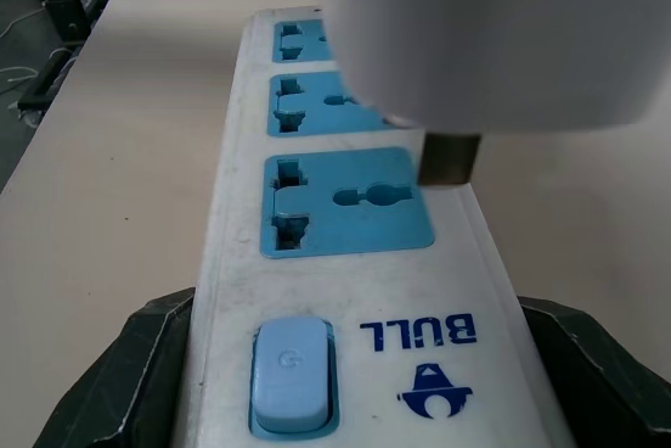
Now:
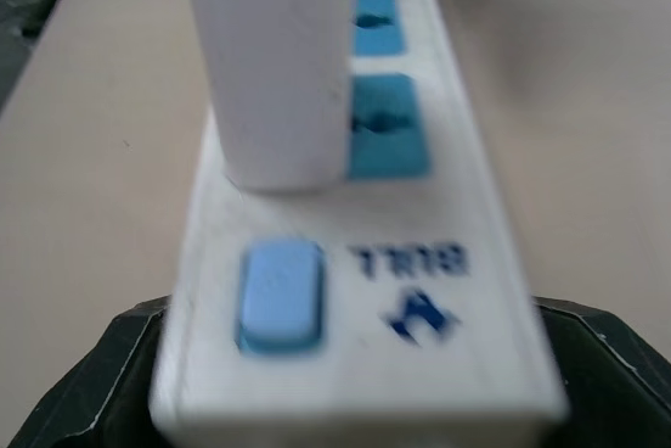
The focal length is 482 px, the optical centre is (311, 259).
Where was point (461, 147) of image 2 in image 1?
[460, 221]
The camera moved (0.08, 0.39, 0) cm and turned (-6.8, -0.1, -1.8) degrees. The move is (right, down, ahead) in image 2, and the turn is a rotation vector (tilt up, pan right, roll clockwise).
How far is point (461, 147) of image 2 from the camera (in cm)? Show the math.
Match in image 1: (460, 221)
Lens distortion: small
Without the rotation = (460, 221) rotated by (6.8, 0.1, 1.8) degrees = (465, 167)
Disparity in y = 167 - 147 = 20 px
Pixels from centre = 167 - 259 = -92 px
Depth = (focal length * move down - pixels from centre * move ahead) / disparity = (482 * 0.39 - (-92) * 0) / 20 = (187.98 - 0) / 20 = 187.98 / 20 = 9.4 cm
